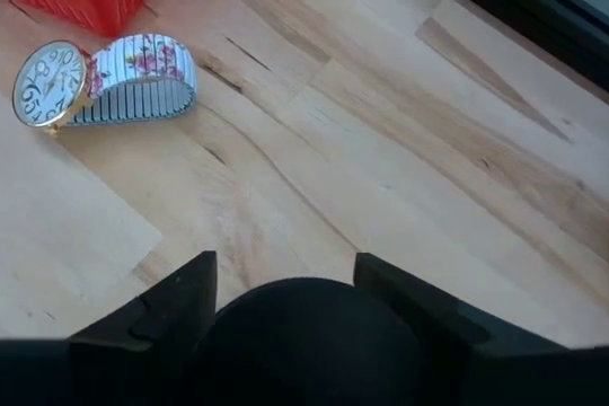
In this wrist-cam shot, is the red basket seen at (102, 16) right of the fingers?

No

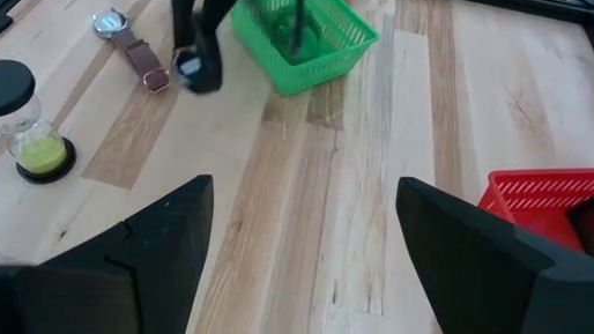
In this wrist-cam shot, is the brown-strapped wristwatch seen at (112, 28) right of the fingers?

No

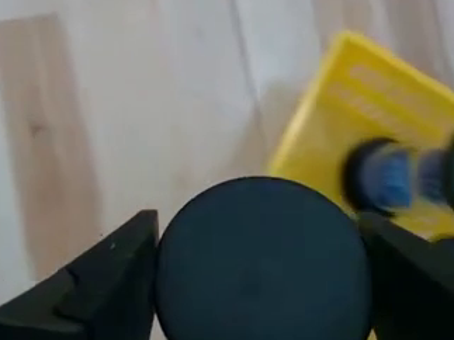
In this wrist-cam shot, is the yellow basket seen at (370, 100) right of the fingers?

Yes

